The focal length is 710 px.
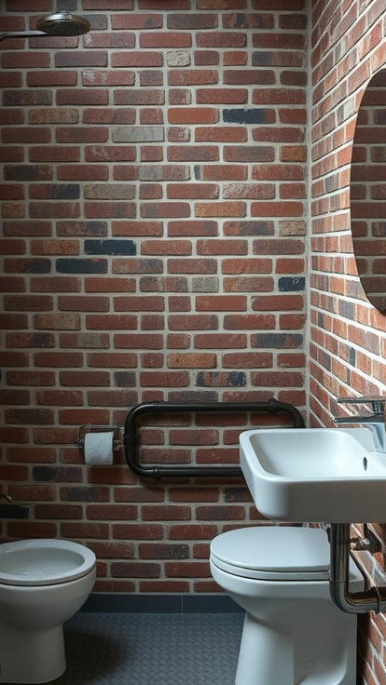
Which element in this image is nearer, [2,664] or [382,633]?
[382,633]

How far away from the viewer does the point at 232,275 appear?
280cm

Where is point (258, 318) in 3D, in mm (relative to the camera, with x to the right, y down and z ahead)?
(259, -95, 2826)

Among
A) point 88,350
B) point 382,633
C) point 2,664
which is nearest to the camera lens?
point 382,633

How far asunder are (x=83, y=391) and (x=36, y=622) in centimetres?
87

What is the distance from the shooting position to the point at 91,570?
94.5 inches

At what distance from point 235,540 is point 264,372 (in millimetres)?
708

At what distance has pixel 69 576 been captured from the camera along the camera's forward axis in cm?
230

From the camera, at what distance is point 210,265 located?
279 centimetres

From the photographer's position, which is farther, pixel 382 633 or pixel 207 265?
pixel 207 265

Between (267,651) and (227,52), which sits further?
(227,52)

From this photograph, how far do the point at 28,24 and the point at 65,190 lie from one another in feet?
2.18

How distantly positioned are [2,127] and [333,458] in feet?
5.74

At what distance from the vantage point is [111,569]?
287cm

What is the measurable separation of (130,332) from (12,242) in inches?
23.1

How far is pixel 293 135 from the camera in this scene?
276cm

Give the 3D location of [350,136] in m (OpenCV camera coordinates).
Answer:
(0.49, -0.64, 2.20)

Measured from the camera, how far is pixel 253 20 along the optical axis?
8.84 feet

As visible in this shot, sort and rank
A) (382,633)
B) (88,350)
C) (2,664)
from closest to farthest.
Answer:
(382,633)
(2,664)
(88,350)

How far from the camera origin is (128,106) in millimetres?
2719

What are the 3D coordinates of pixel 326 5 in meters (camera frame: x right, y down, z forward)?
(0.47, -1.17, 2.43)

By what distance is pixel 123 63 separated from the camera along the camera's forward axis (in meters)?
2.70

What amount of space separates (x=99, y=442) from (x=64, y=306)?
1.79ft
